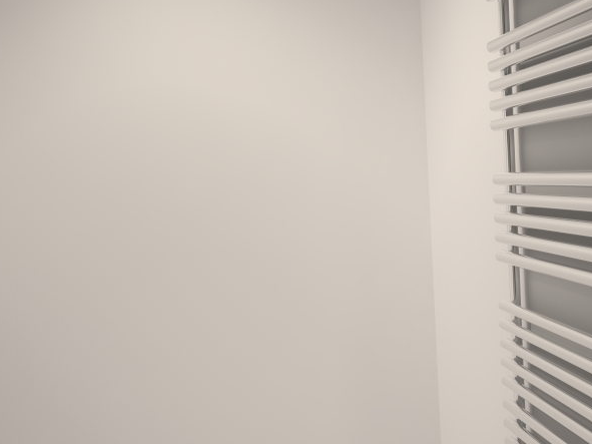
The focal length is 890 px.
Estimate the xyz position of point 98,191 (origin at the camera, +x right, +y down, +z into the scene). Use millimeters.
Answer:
(-466, -71, 2156)

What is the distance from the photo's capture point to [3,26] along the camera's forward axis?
2119 mm

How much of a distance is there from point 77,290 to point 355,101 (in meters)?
0.81

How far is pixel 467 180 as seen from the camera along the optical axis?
1900mm

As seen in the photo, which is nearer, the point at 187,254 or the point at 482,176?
the point at 482,176

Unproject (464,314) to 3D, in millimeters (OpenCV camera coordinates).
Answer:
(381, 209, 1984)

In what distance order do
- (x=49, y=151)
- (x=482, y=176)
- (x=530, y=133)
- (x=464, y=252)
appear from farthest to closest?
1. (x=49, y=151)
2. (x=464, y=252)
3. (x=482, y=176)
4. (x=530, y=133)

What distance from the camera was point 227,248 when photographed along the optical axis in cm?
219

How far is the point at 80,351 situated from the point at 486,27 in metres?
1.21

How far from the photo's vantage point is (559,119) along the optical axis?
1268mm

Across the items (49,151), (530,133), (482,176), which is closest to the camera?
(530,133)

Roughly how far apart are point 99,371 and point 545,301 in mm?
1153

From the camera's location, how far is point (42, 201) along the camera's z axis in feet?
7.04

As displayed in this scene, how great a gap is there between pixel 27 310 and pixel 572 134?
138 centimetres

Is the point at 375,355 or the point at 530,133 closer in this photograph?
the point at 530,133

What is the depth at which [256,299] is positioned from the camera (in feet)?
7.24

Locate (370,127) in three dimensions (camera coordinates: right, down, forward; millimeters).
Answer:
(186, -235, 2214)

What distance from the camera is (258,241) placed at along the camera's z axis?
86.6 inches

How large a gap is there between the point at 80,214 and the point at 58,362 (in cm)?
36

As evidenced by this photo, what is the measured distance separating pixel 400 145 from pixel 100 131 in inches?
28.6

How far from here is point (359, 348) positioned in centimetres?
224

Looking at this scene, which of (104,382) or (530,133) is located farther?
(104,382)

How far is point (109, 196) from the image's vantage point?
2160 mm
